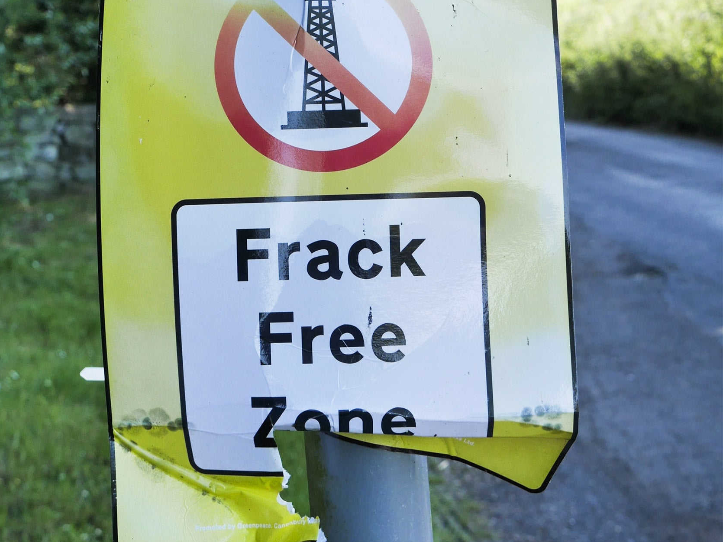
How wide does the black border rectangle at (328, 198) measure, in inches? Best guess: 8.1 inches.
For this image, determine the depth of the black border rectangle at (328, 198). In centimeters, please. It's 77.8 centimeters away.
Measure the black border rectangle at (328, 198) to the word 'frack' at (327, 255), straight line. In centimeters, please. It's about 3.7 centimeters.
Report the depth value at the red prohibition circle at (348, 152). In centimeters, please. The camera is 77.6 centimeters from the red prohibition circle at (348, 152).
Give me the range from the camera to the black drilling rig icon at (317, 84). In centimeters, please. I'd estimate 77.6 centimeters.
